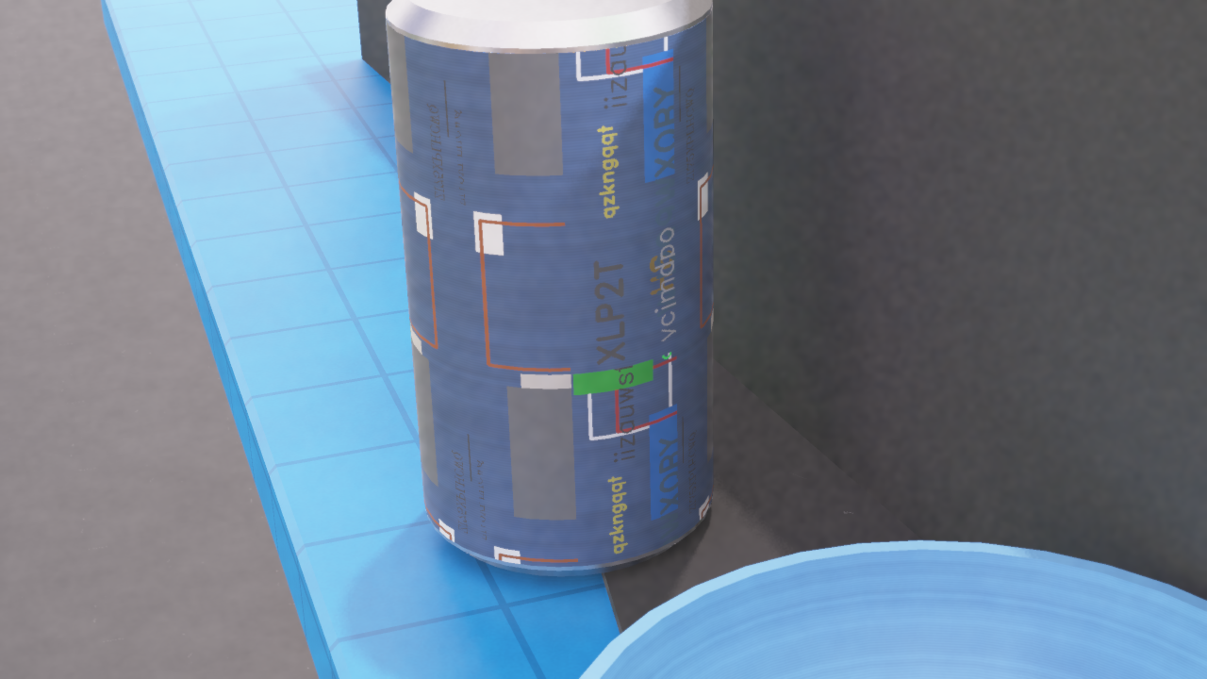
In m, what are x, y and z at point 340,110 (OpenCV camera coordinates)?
(-0.103, -0.089, 0.700)

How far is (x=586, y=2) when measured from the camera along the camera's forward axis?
0.347 meters

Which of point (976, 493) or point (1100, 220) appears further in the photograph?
point (976, 493)

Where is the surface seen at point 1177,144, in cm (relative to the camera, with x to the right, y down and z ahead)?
(9.4, -3.2, 29.3)

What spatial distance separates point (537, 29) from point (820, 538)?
0.135 meters

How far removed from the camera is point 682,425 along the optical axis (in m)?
0.380

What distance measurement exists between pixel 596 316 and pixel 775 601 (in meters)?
0.073

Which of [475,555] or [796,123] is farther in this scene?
[796,123]

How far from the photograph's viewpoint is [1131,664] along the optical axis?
309 mm

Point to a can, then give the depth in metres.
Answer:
(558,273), 0.352 metres

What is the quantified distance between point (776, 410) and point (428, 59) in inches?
5.98

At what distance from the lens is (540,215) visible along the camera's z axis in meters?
0.347

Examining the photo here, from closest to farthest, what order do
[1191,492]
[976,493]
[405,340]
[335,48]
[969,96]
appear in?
[1191,492]
[969,96]
[976,493]
[405,340]
[335,48]

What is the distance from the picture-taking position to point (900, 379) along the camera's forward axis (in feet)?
1.285

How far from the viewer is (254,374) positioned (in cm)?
48.7

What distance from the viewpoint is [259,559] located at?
2098 millimetres

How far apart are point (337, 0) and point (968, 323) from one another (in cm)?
55.8

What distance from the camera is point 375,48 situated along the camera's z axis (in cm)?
74.1
